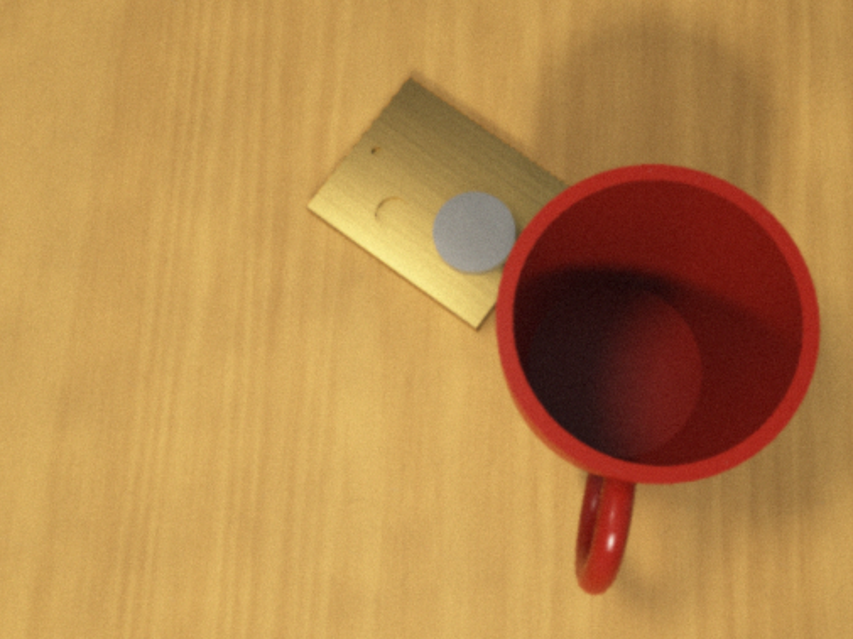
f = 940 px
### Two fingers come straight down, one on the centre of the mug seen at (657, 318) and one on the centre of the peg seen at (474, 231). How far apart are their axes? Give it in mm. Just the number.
77

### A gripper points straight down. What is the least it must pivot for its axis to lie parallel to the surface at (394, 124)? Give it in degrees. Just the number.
90

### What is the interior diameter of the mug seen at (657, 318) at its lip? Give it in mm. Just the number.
81

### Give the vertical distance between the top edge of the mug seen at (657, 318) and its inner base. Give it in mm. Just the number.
112

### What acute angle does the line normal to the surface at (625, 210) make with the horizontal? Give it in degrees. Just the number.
1

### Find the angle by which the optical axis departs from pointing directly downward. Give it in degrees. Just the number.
11

